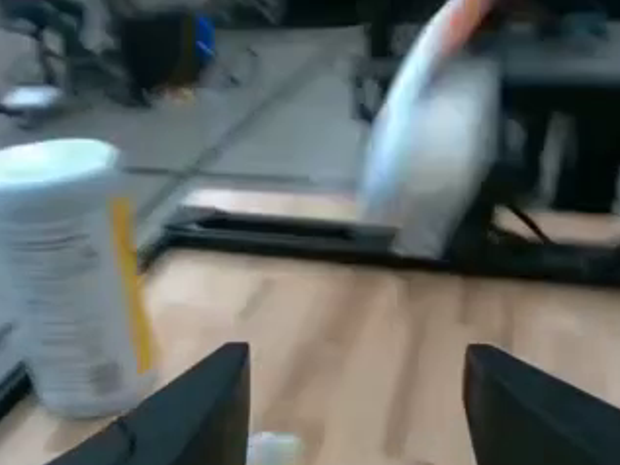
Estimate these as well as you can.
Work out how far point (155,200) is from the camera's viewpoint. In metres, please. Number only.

3.01

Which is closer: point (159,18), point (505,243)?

point (505,243)

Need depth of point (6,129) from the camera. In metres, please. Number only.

3.90

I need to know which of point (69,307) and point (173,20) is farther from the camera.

point (173,20)

